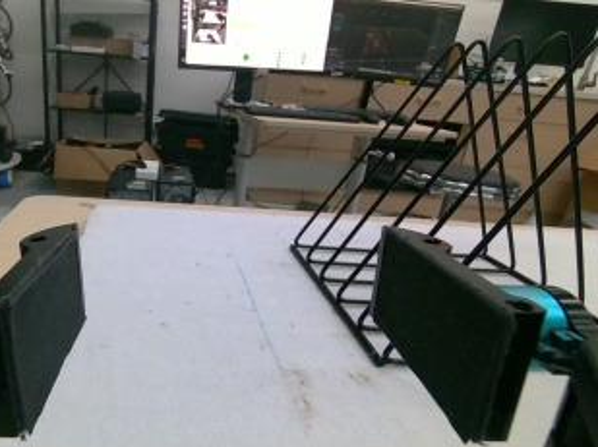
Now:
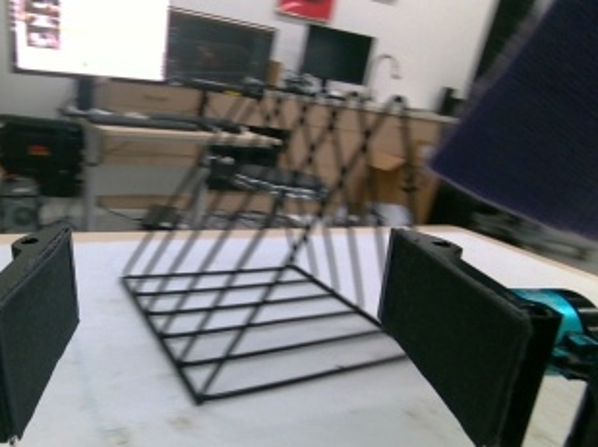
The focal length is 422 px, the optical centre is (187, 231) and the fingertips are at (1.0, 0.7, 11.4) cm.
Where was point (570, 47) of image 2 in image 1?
out of view
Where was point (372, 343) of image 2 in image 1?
out of view
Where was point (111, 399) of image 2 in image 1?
[289, 345]
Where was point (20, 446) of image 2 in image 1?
[209, 366]
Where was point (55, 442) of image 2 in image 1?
[240, 369]
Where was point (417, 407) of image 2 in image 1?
out of view
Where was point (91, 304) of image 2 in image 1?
[263, 265]
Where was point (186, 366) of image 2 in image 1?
[364, 330]
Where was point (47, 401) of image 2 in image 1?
[227, 336]
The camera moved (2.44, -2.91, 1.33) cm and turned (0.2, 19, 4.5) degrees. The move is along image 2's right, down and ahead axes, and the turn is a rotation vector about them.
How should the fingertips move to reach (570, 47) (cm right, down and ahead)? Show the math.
In image 1: out of view, so can't triangulate
Estimated depth ≈ 11.8 cm
Right of the camera = (x − centre x) × depth / focal length = (570 − 187) × 11.8 / 422 = 10.7 cm
Down from the camera = (y − centre y) × depth / focal length = (47 − 231) × 11.8 / 422 = -5.1 cm
From the fingertips = (right, down, depth) − fingertips = (10.7, -5.1, 11.8) − (1.0, 0.7, 11.4) = (9.7, -5.8, 0.4) cm
Is that point where the fingertips would close? no
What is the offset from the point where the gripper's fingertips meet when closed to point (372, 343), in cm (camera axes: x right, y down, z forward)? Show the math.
In image 1: out of view, so can't triangulate
Estimated depth ≈ 32.4 cm
Right of the camera = (x − centre x) × depth / focal length = (372 − 187) × 32.4 / 422 = 14.2 cm
Down from the camera = (y − centre y) × depth / focal length = (343 − 231) × 32.4 / 422 = 8.6 cm
From the fingertips = (right, down, depth) − fingertips = (14.2, 8.6, 32.4) − (1.0, 0.7, 11.4) = (13.2, 7.9, 21.0) cm
Is that point where the fingertips would close? no
